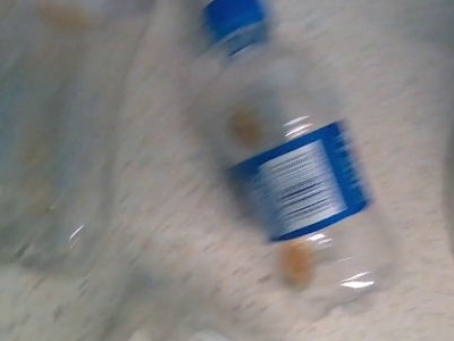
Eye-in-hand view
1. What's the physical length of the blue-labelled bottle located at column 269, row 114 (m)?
0.152m
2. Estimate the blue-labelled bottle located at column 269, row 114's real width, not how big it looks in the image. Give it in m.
0.056m
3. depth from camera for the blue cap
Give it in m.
0.196m
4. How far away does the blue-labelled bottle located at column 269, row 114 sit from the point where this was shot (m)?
0.195m
